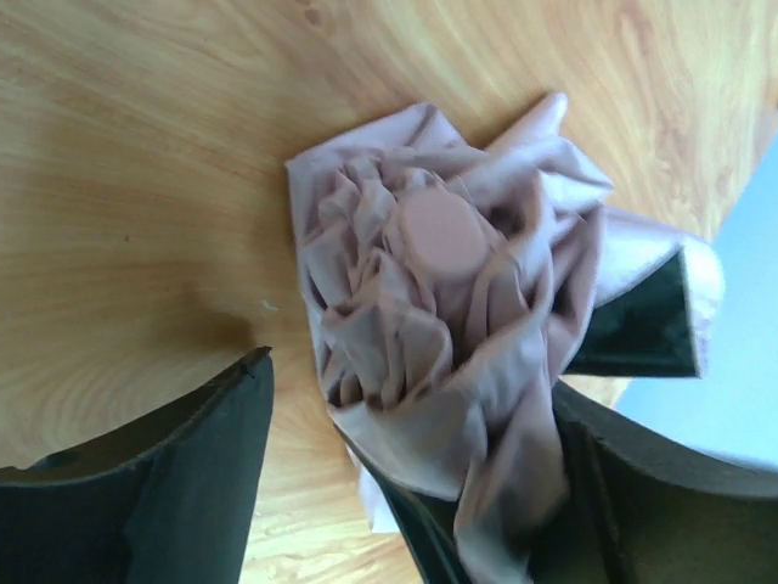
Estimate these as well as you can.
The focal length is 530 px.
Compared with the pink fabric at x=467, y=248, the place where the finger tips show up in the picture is lower.
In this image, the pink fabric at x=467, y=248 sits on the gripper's right.
